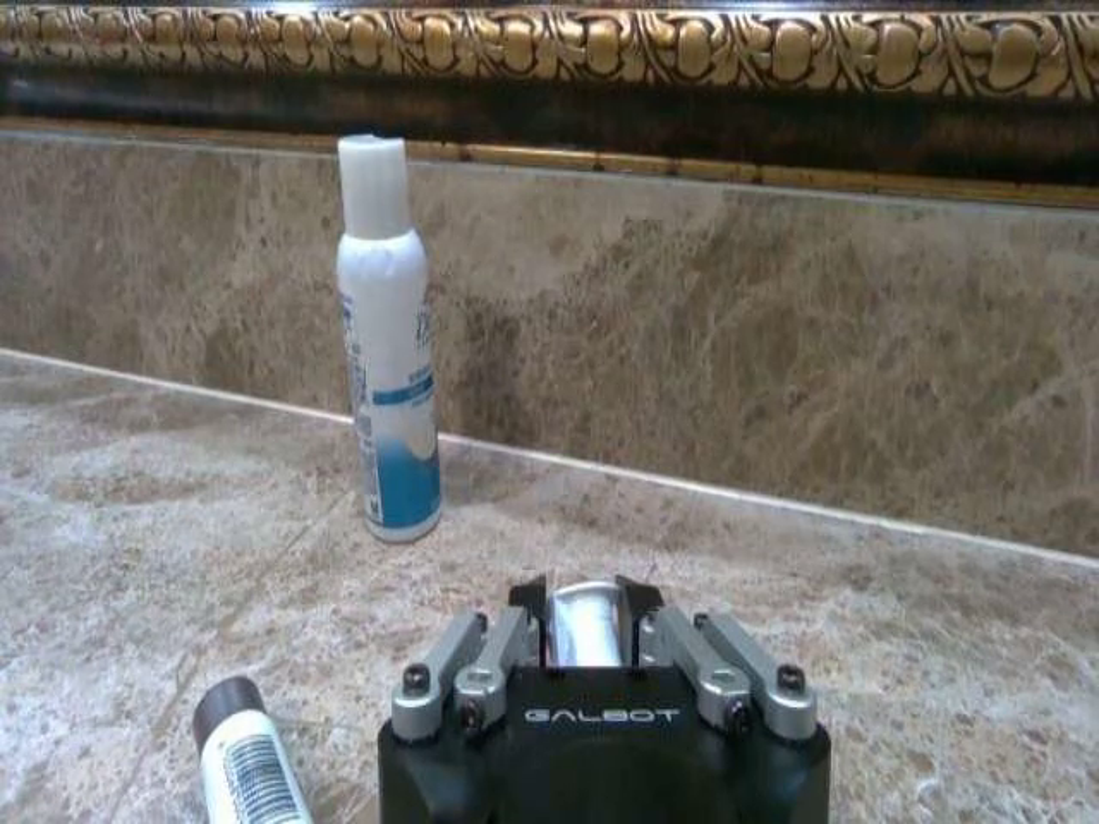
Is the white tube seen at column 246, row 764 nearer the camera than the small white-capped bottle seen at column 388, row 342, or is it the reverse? The white tube sits closer.
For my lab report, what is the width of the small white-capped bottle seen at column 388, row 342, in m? Around 0.036 meters, I'd say.
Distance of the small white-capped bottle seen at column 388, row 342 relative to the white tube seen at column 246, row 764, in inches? About 5.1 inches apart.
